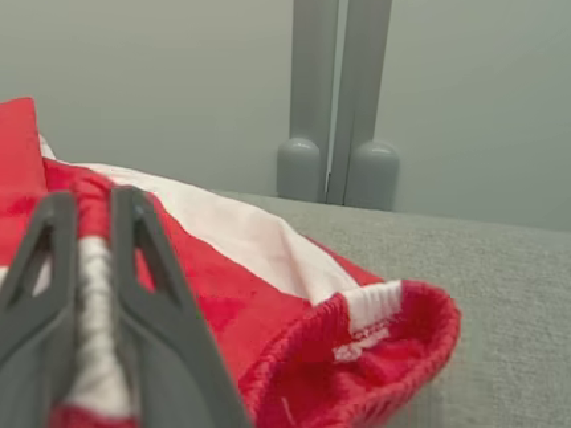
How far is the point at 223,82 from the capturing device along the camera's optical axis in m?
0.61

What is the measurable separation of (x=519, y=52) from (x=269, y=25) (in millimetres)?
189

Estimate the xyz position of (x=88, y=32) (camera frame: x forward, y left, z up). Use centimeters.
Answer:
(59.6, 18.0, 17.3)

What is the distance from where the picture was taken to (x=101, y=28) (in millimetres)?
593

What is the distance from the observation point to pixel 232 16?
57.5 centimetres

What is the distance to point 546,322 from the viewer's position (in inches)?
11.77

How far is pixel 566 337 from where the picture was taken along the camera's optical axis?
0.29 metres

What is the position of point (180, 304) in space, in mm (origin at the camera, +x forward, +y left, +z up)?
(82, 13, -11)

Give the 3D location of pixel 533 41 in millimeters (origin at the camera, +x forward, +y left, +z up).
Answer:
(566, -181, 132)

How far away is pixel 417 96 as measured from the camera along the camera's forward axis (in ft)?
1.99

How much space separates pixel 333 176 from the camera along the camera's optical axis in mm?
668

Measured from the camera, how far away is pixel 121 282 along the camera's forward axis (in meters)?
0.08

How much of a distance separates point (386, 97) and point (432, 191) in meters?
0.10

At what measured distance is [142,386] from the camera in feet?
0.24
